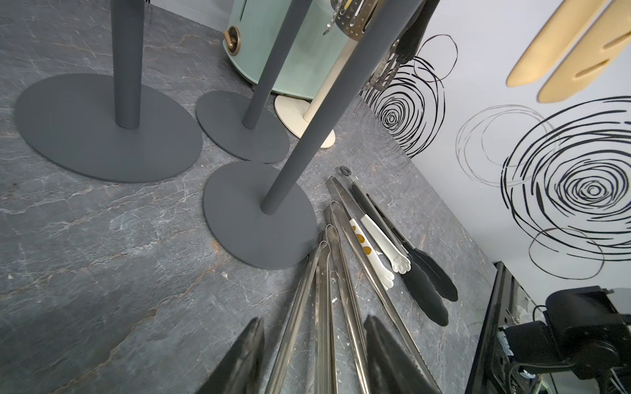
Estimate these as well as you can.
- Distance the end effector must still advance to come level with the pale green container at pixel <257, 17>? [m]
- 0.344 metres.
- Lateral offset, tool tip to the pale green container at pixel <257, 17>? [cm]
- Left 8.3 centimetres.
